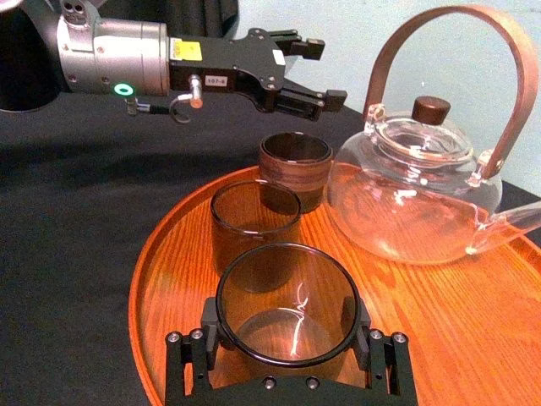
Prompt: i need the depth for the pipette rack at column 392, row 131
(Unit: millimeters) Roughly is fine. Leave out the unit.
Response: Not in frame

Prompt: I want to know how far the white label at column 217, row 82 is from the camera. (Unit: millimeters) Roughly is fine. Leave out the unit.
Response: 281

